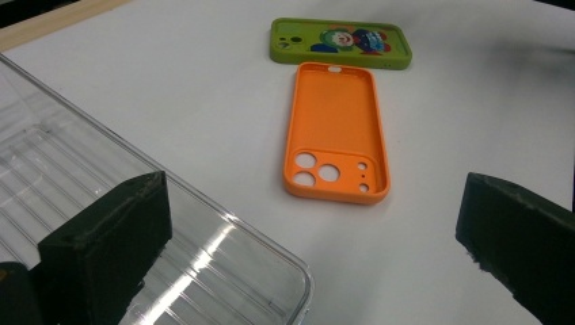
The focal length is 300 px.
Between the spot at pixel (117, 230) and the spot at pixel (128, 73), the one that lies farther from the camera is the spot at pixel (128, 73).
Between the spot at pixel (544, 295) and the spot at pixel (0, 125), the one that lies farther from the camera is the spot at pixel (0, 125).
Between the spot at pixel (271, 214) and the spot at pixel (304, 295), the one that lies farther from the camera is the spot at pixel (271, 214).
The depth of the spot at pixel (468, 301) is 17cm.
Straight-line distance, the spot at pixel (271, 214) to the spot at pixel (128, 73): 21cm.
